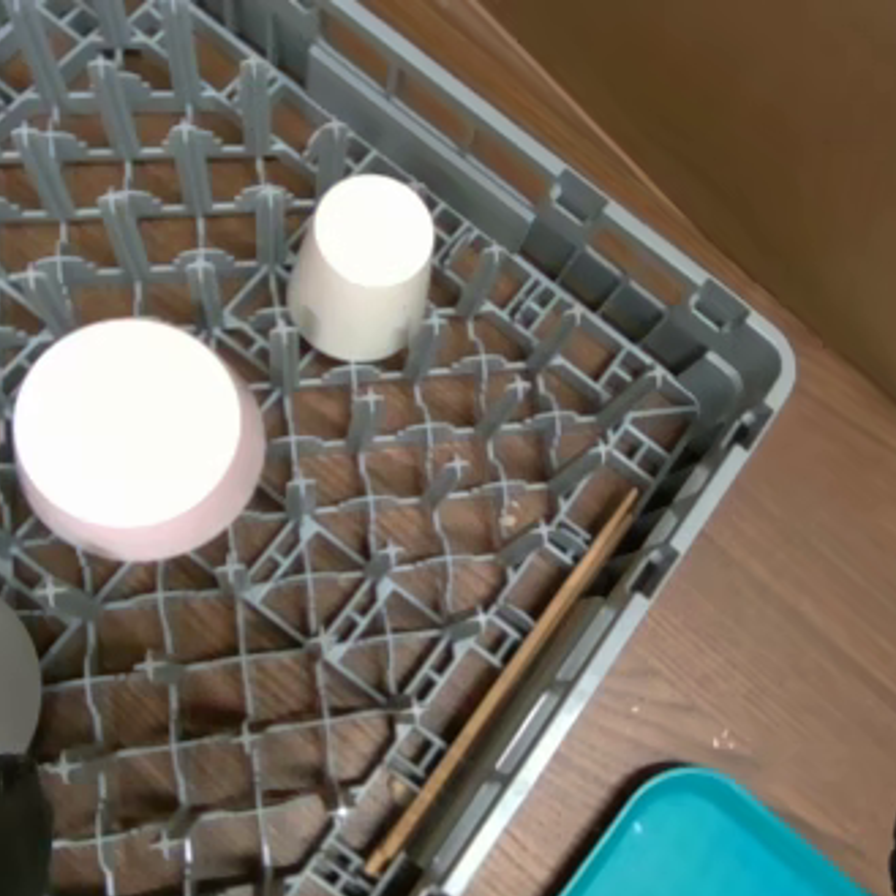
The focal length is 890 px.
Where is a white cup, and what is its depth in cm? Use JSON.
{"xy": [137, 418], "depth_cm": 40.0}
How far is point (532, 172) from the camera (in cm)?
48.2
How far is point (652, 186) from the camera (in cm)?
60.0
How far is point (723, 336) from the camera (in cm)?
48.9
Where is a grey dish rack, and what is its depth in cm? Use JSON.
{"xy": [53, 164], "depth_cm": 48.0}
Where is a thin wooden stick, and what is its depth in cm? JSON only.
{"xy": [603, 543], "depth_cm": 50.8}
